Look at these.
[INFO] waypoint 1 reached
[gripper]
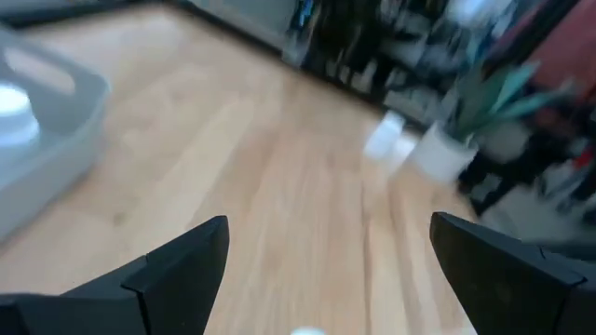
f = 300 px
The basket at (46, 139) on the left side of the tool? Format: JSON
{"value": true}
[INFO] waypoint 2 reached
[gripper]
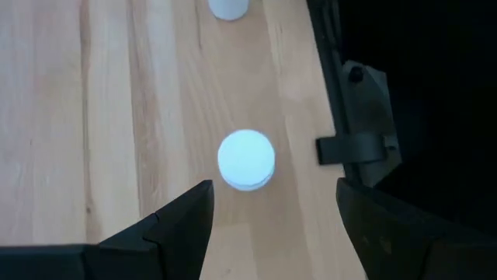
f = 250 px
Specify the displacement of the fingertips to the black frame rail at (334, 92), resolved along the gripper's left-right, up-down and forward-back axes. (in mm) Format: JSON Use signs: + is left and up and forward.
{"left_mm": -69, "up_mm": 18, "forward_mm": 146}
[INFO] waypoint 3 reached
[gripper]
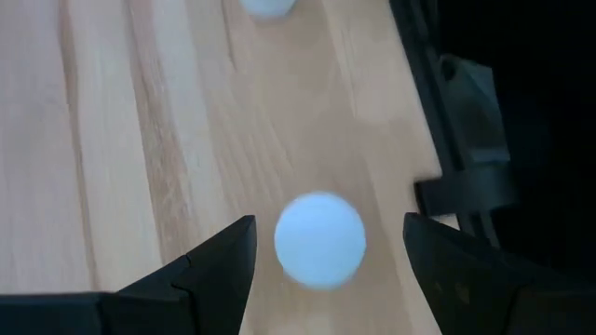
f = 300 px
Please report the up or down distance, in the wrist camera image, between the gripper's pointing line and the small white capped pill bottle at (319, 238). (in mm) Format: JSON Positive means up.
{"up_mm": -7}
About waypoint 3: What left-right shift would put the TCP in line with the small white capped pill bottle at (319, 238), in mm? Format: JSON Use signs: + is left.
{"left_mm": 3}
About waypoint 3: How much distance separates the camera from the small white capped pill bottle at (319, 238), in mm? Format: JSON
{"value_mm": 113}
